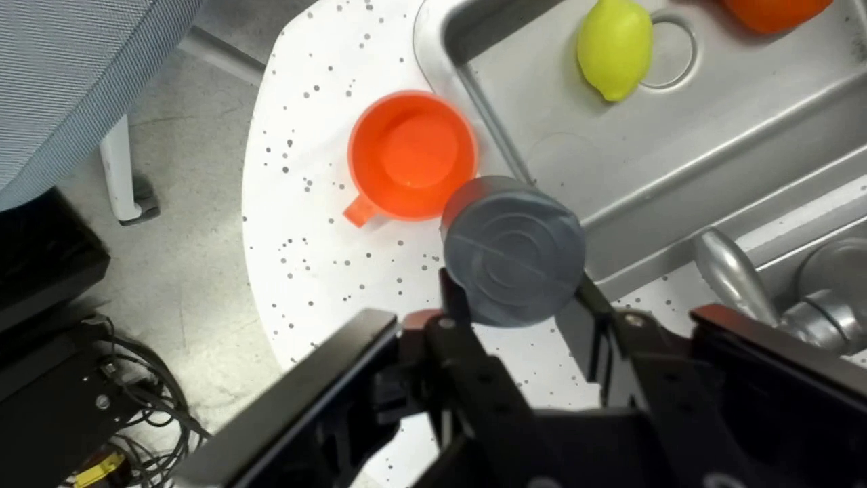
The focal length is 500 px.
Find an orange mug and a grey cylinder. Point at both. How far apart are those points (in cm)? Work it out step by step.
Orange mug: at (414, 155), depth ~ 25.2 cm
Grey cylinder: at (515, 253), depth ~ 14.3 cm
Offset in the image plane ~ 5.8 cm
Depth offset = 25.2 - 14.3 = 10.9 cm
Distance = sqrt(offset in the image plane**2 + depth offset**2) = sqrt(5.8**2 + 10.9**2) = 12.3 cm
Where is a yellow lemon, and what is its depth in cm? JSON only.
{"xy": [614, 49], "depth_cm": 26.9}
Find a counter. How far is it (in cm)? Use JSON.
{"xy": [319, 224], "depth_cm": 27.3}
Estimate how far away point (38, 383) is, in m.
0.768
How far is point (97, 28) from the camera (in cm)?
35.0
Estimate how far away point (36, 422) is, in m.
0.746
